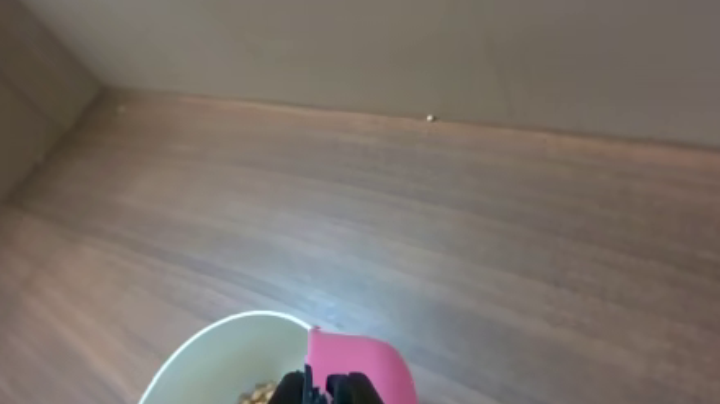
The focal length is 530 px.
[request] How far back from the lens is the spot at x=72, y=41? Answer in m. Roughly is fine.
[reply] 0.87 meters
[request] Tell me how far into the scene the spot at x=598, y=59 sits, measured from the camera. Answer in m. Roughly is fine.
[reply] 0.38 meters
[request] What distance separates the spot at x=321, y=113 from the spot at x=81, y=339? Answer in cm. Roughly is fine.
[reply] 38 centimeters
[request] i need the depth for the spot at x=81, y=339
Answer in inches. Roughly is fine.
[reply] 23 inches
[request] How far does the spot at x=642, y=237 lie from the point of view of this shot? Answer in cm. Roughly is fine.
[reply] 38 centimeters
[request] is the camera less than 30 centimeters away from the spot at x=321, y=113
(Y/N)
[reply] N
